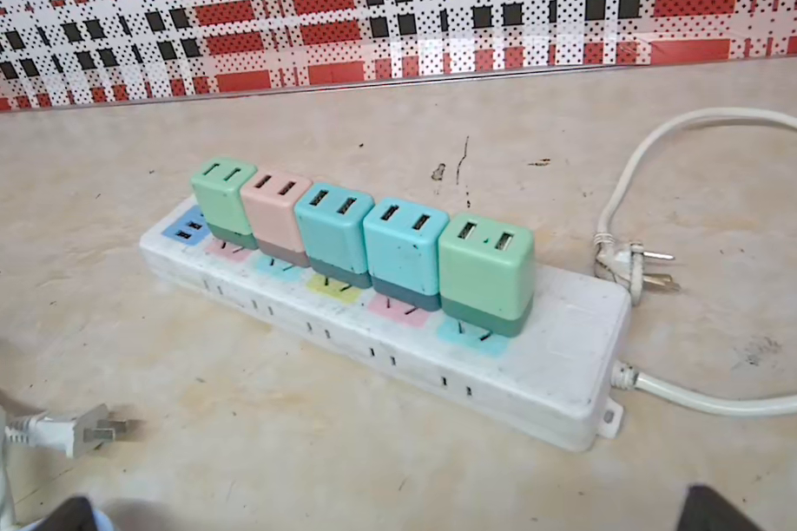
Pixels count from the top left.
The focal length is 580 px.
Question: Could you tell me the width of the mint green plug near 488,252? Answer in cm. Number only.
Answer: 4.4

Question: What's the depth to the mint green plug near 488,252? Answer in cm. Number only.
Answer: 25.9

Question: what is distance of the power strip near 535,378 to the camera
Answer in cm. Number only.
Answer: 25.9

